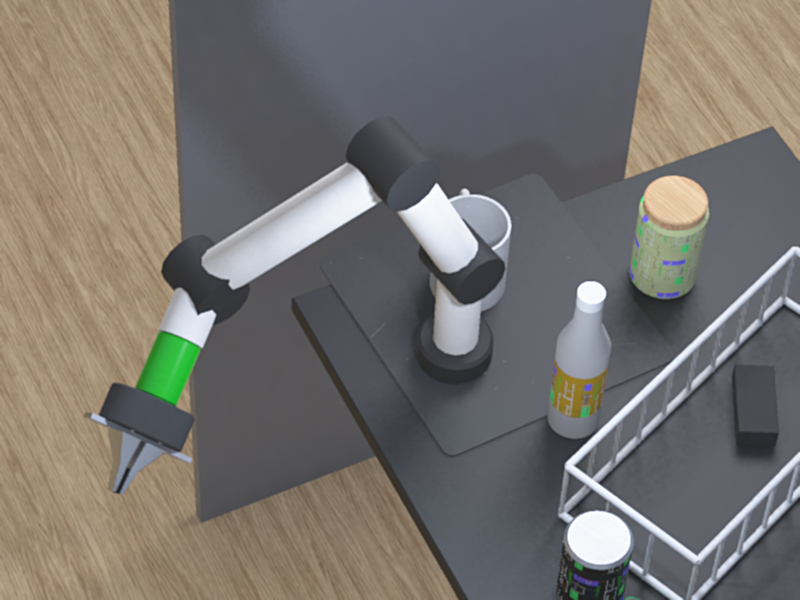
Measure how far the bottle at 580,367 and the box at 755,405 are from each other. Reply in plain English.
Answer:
Close to 0.8 feet.
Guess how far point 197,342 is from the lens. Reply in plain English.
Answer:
Depth: 9.1 feet.
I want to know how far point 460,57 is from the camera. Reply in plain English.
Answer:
Around 11.1 feet.
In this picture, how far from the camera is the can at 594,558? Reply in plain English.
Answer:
8.9 feet from the camera.
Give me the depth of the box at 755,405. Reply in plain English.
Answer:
Its depth is about 9.7 feet.
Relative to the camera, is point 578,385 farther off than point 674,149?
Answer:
Nope.
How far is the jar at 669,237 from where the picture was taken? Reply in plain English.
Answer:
Looks like 9.8 feet.
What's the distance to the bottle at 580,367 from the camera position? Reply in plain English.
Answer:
9.3 feet from the camera.
